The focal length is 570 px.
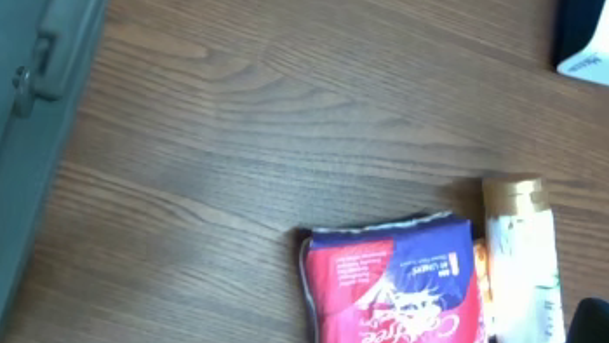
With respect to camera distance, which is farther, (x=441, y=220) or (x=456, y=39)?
(x=456, y=39)

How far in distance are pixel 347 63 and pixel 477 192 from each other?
16.3 centimetres

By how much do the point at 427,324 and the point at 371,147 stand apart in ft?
0.495

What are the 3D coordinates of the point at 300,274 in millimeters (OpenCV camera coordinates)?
(-5, 83, 472)

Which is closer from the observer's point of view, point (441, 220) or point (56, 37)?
point (56, 37)

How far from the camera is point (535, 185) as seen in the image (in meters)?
0.456

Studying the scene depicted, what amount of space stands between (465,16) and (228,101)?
236mm

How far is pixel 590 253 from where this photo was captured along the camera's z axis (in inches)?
21.36

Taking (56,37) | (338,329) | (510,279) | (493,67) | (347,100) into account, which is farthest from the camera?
(493,67)

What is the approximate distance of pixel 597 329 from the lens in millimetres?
90

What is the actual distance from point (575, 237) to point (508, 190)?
0.415 feet

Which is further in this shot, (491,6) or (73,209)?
(491,6)

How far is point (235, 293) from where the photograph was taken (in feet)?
1.504

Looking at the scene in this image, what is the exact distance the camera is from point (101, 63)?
0.441 meters

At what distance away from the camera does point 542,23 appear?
545 mm

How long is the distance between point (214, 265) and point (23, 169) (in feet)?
0.832

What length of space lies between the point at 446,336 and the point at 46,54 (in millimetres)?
351

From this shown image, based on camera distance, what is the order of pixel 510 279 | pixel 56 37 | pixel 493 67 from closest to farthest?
pixel 56 37 → pixel 510 279 → pixel 493 67

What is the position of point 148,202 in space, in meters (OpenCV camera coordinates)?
(-0.124, 0.025, 0.445)

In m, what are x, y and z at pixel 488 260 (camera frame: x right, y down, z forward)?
(0.146, 0.070, 0.472)

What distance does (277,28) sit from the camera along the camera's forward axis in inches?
18.89

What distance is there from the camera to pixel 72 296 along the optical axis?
16.78 inches

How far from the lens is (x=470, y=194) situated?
516mm
